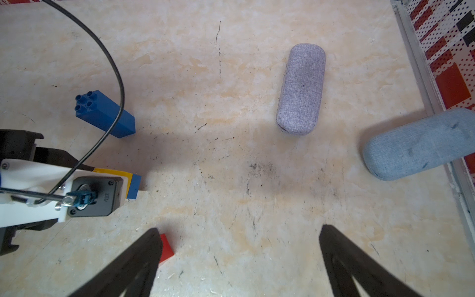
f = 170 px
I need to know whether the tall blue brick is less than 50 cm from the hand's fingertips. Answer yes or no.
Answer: Yes.
